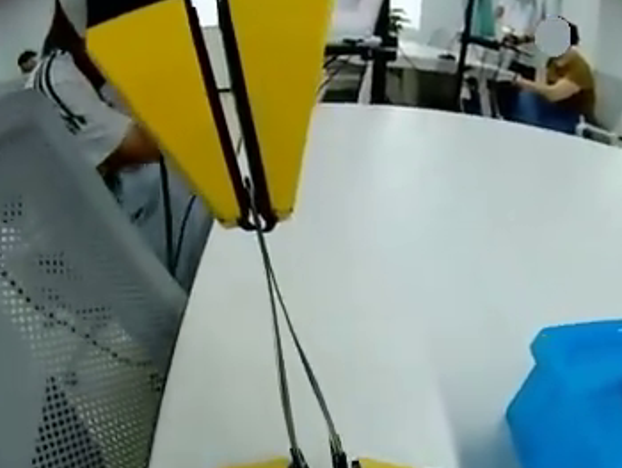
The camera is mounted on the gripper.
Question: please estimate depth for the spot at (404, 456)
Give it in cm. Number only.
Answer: 13.5

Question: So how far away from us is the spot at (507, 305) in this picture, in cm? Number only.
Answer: 21.5

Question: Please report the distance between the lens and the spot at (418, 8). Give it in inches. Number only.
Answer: 132.3

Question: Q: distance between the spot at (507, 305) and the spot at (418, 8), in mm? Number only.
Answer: 4121

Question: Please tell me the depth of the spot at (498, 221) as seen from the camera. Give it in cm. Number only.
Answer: 30.5

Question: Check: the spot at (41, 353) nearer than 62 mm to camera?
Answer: nope

